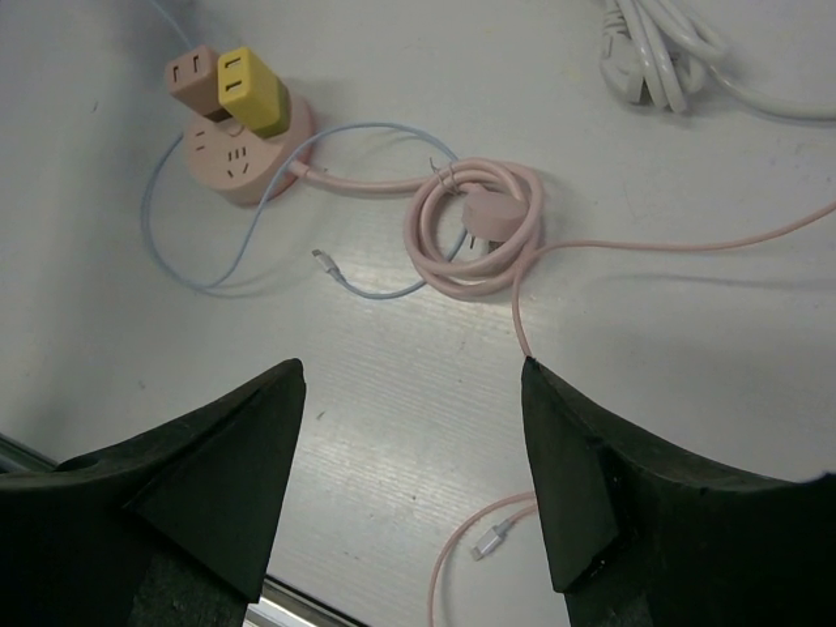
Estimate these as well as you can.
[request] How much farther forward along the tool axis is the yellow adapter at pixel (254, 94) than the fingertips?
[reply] Roughly 236mm.
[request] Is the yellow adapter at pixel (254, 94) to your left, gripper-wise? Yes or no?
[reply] Yes.
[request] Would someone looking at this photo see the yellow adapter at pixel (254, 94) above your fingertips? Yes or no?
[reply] Yes.
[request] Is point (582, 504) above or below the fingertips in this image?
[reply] Below.
